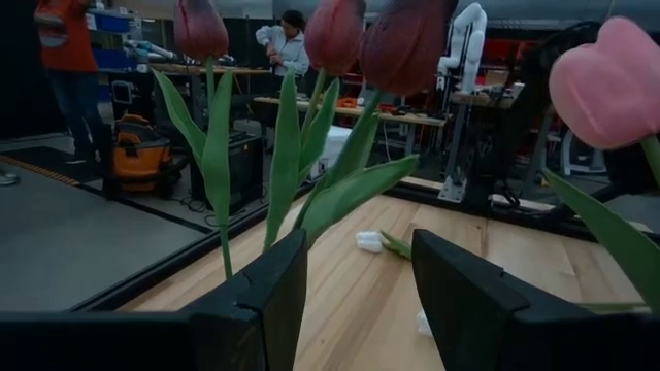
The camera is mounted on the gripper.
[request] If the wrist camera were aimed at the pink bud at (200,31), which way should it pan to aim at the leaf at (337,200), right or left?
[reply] right
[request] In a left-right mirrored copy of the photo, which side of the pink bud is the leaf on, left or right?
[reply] left
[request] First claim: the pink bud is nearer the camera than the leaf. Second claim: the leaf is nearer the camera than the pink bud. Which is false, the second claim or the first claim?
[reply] the first claim
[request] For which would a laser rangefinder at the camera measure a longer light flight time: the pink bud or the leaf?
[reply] the pink bud
